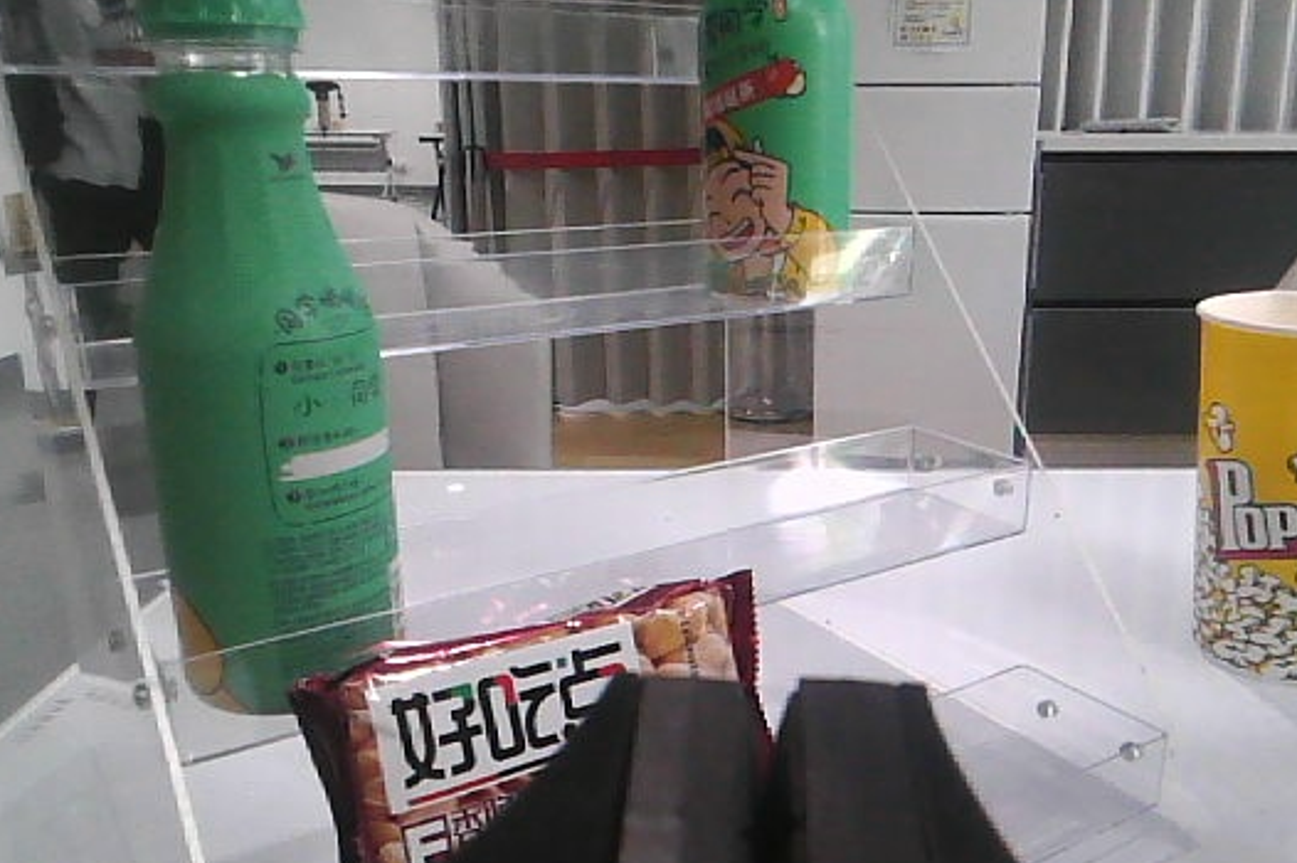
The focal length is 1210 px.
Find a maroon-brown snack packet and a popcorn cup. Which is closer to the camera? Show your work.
Maroon-brown snack packet: pixel (430, 736), depth ≈ 32.9 cm
Popcorn cup: pixel (1285, 533), depth ≈ 57.7 cm
Compare the depths: 32.9 < 57.7
Closer to the camera: maroon-brown snack packet
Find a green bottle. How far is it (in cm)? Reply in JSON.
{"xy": [260, 371], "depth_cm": 32.8}
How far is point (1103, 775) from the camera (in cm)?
51.9
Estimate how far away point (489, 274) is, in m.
0.44
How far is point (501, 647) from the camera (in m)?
0.34
